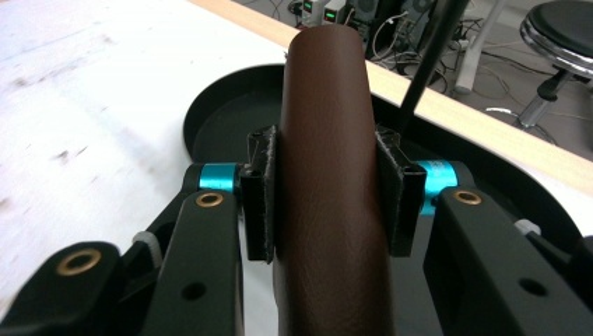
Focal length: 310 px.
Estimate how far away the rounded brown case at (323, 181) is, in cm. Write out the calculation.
Real size ≈ 2.9 cm
Opposite edges: (280, 184), (374, 179)
Size in the image = sqrt((374 - 280)^2 + (184 - 179)^2) = 94 px
Distance from the camera = focal length * real size / size in the image = 310 * 2.9 / 94 = 9.6 cm
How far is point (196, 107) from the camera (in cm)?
25.3
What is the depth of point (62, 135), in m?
0.26
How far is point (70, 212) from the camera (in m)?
0.21
